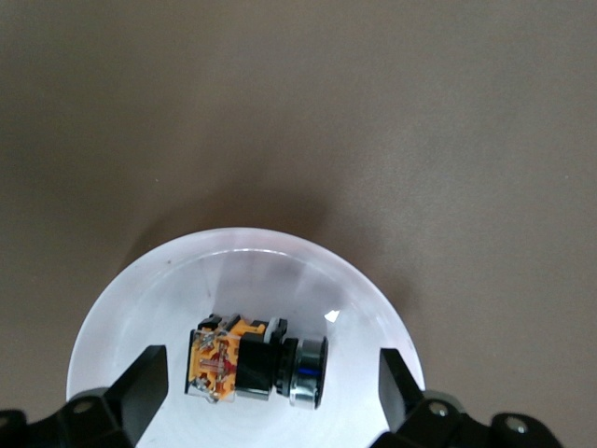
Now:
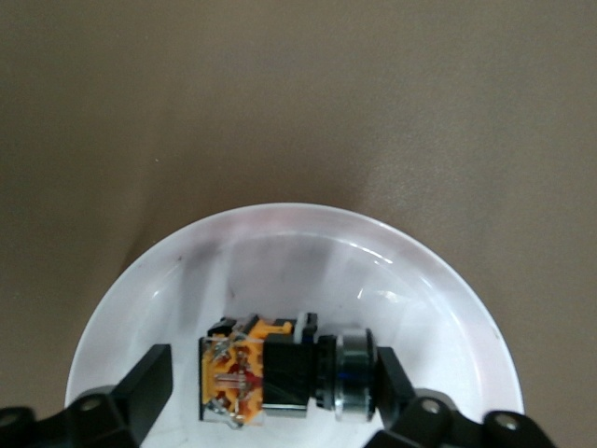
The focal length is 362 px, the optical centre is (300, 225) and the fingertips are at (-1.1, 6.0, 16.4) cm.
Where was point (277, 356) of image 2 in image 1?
[250, 350]
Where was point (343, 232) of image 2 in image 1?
[313, 258]
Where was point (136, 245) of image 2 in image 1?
[134, 247]
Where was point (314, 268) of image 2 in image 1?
[288, 282]
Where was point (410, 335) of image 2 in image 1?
[356, 345]
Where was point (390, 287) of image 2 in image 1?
[344, 306]
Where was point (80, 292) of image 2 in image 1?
[86, 282]
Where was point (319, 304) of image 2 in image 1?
[289, 312]
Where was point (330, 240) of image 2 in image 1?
[302, 262]
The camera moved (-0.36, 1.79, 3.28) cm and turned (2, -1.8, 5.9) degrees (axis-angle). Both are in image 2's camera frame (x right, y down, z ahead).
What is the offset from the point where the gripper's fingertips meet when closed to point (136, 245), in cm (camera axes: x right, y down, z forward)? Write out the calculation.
In image 1: (134, 247)
Lens distortion: small
With the camera's turn undone = (134, 247) rotated by (-2, 1.8, -5.9) degrees = (151, 276)
Disparity in y = 276 − 245 = 31 px
Pixels from centre = 276 − 225 = 51 px
Depth = (focal length × move down − pixels from centre × move ahead) ÷ disparity = (362 × 1.79 − 51 × 3.28) ÷ 31 = (647.98 − 167.28) ÷ 31 = 480.7 ÷ 31 = 15.5 cm
Right of the camera = (x − centre x) × depth ÷ focal length = (136 − 300) × 15.5 ÷ 362 = -7.0 cm
Down from the camera = (y − centre y) × depth ÷ focal length = (245 − 225) × 15.5 ÷ 362 = 0.9 cm
From the fingertips = (right, down, depth) − fingertips = (-7.0, 0.9, 15.5) − (-1.1, 6.0, 16.4) = (-5.9, -5.1, -0.9) cm
Would the fingertips close on that exact spot? no
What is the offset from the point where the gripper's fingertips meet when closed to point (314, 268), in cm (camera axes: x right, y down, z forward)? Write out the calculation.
In image 1: (288, 282)
Lens distortion: small
With the camera's turn undone = (288, 282) rotated by (-2, 1.8, -5.9) degrees = (306, 295)
Disparity in y = 295 − 268 = 27 px
Pixels from centre = 295 − 225 = 70 px
Depth = (focal length × move down − pixels from centre × move ahead) ÷ disparity = (362 × 1.79 − 70 × 3.28) ÷ 27 = (647.98 − 229.6) ÷ 27 = 418.38 ÷ 27 = 15.5 cm
Right of the camera = (x − centre x) × depth ÷ focal length = (314 − 300) × 15.5 ÷ 362 = 0.6 cm
Down from the camera = (y − centre y) × depth ÷ focal length = (268 − 225) × 15.5 ÷ 362 = 1.8 cm
From the fingertips = (right, down, depth) − fingertips = (0.6, 1.8, 15.5) − (-1.1, 6.0, 16.4) = (1.7, -4.2, -0.9) cm
Would the fingertips close on that exact spot? no
